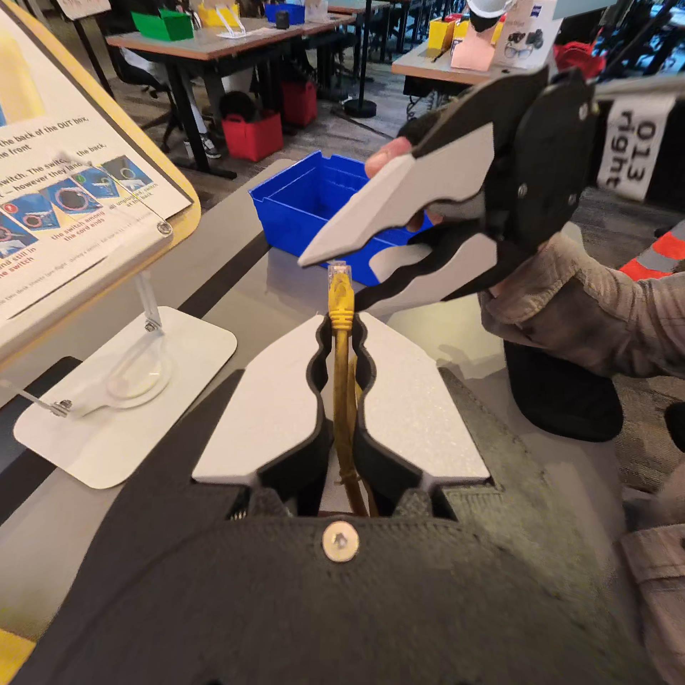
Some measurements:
distance camera to pixel (355, 454):
3.1 in
distance camera to pixel (79, 380):
14.3 in
distance camera to pixel (63, 448):
12.4 in
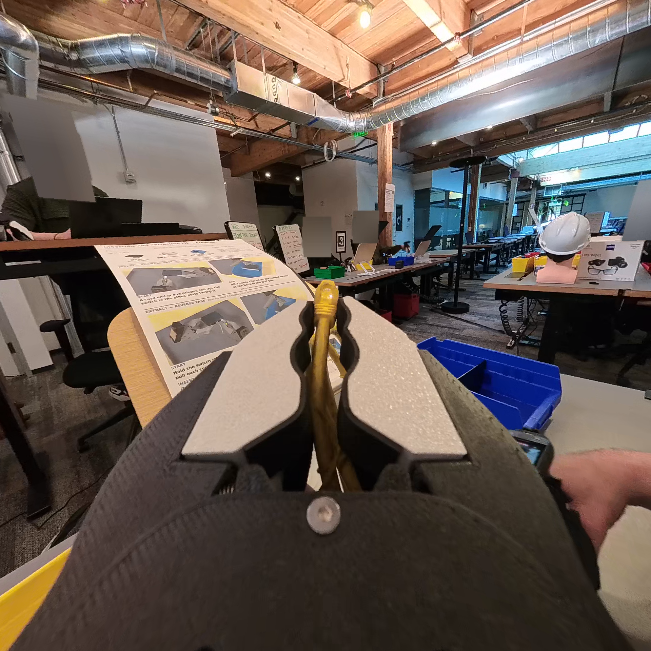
distance camera to pixel (104, 530):
2.0 in
distance camera to the branded white box at (613, 260):
60.9 in
distance camera to the white instruction sheet at (197, 299):
16.2 in
